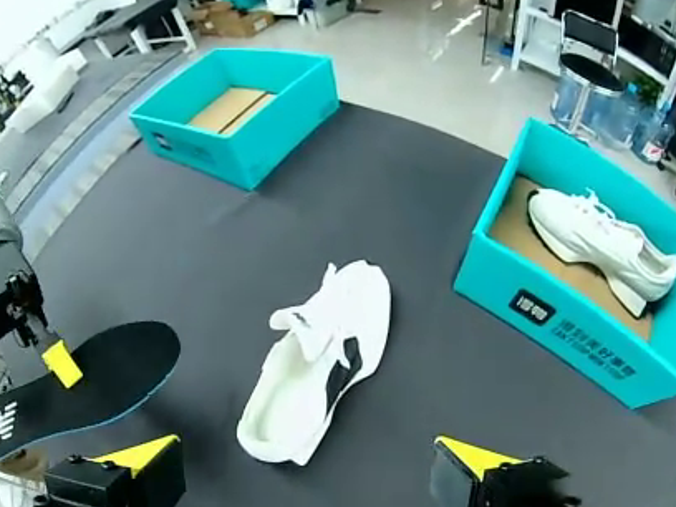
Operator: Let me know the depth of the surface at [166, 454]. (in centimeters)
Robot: 8.0 centimeters from the camera.
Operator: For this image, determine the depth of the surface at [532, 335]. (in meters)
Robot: 0.431 meters, roughly.
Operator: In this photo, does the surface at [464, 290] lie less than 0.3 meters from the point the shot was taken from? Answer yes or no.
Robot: no
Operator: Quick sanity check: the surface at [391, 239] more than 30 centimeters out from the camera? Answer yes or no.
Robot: yes
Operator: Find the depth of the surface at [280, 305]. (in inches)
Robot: Roughly 20.1 inches.
